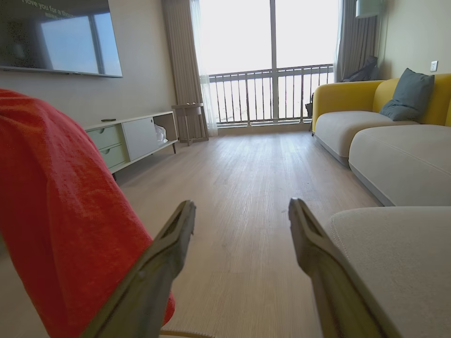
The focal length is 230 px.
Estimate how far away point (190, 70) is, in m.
3.568
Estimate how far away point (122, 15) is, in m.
2.523
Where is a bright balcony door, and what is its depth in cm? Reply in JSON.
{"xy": [268, 61], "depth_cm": 375.1}
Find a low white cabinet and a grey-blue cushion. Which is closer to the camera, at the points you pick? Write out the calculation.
Low white cabinet: at (136, 138), depth ≈ 201.0 cm
Grey-blue cushion: at (407, 94), depth ≈ 167.3 cm
Depths: 167.3 < 201.0
Closer: grey-blue cushion
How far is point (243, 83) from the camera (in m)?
3.857
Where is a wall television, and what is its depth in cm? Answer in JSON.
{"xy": [47, 37], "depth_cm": 155.6}
